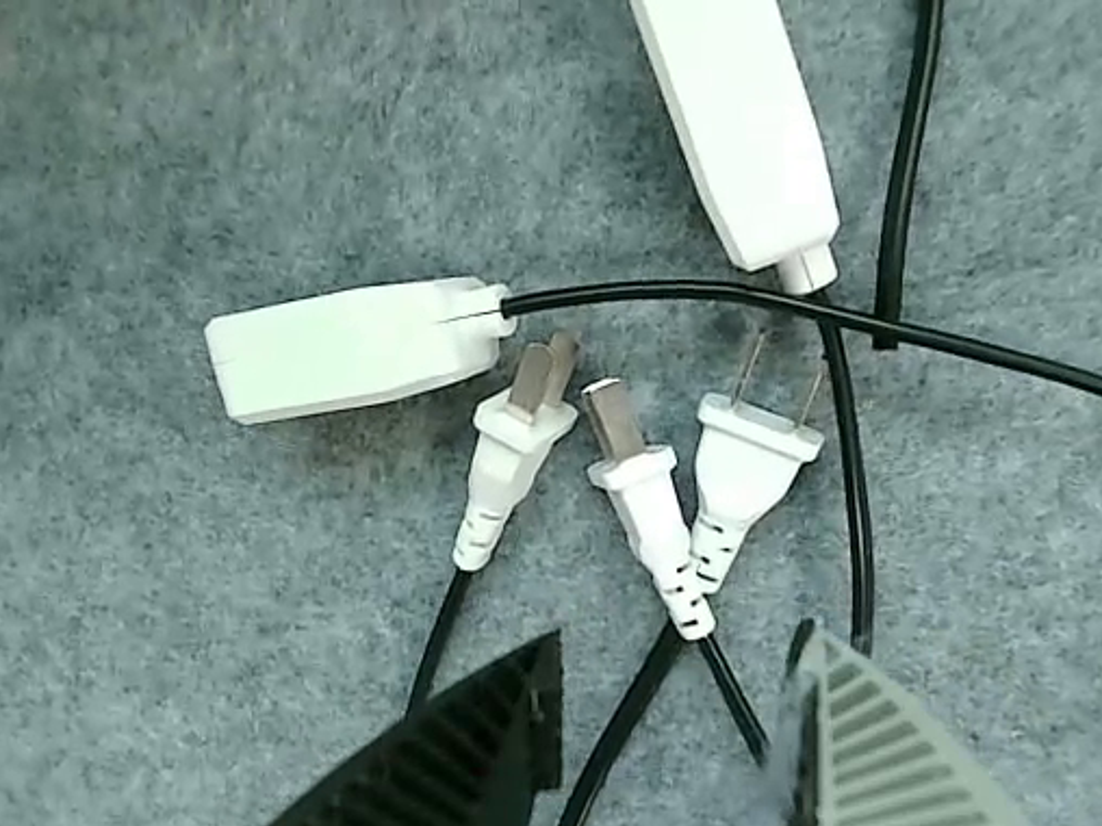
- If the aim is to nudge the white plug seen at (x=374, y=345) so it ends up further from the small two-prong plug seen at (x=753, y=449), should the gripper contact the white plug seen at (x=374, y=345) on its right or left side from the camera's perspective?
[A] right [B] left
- [A] right
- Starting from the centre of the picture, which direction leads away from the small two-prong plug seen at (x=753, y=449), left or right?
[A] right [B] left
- [B] left
